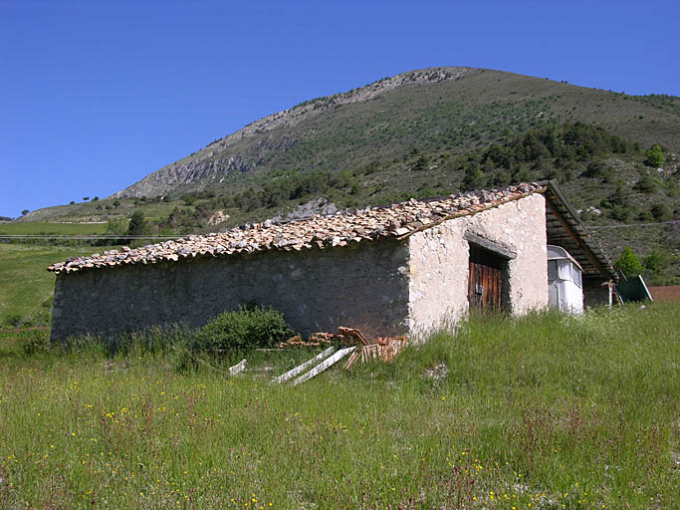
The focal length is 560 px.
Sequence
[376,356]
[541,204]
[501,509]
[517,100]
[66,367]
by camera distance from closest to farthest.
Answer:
[501,509]
[376,356]
[66,367]
[541,204]
[517,100]

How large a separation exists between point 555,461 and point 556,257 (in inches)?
476

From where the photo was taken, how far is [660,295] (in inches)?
885

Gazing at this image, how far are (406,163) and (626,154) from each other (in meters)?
16.1

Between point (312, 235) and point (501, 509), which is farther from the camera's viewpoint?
point (312, 235)

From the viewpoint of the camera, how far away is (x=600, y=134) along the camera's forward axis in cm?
3950

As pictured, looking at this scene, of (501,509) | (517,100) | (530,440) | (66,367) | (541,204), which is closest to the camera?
(501,509)

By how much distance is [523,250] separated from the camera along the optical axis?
43.4 ft

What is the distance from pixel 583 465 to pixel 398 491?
1673mm

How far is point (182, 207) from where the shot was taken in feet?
194

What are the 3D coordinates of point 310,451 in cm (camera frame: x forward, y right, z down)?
(494, -26, 172)

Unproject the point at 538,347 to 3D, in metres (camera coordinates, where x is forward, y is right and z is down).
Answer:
(9.16, 3.22, 1.50)

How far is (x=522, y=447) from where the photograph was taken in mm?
5008

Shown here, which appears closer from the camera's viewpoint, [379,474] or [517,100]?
[379,474]

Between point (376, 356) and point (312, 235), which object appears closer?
point (376, 356)

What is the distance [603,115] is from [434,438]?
174 feet

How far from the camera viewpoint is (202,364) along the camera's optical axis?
9188mm

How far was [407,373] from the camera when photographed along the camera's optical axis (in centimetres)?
811

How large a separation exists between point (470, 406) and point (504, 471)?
5.34 ft

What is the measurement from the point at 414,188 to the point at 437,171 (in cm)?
405

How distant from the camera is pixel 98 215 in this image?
6312 cm

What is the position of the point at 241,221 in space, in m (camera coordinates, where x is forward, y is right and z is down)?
(37.34, -6.53, -2.21)

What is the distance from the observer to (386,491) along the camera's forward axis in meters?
4.24
